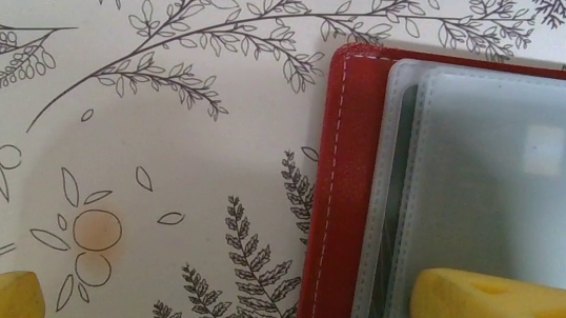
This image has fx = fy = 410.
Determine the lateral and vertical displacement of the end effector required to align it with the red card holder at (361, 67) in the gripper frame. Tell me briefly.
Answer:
Move the gripper 2.8 centimeters right and 4.4 centimeters up.
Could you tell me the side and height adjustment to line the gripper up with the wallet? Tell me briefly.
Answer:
About 4.5 centimeters right and 2.7 centimeters up.
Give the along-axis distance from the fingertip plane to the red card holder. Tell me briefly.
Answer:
Looks like 2.5 centimeters.
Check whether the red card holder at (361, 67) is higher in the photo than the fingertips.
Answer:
Yes.
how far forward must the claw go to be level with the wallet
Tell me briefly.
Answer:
Roughly 1.0 centimeters.
